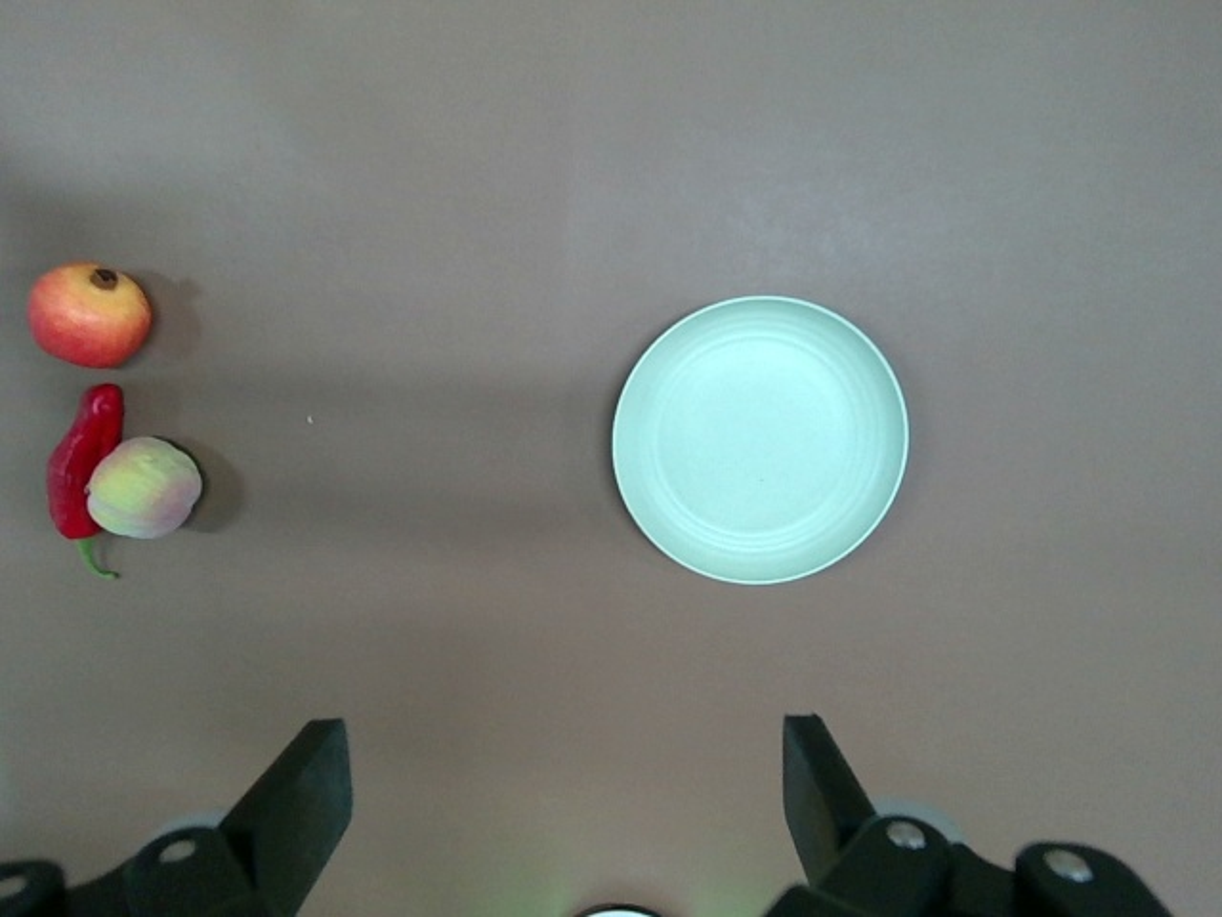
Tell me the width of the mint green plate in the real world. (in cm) around 22.6 cm
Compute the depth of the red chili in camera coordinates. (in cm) around 59.9 cm
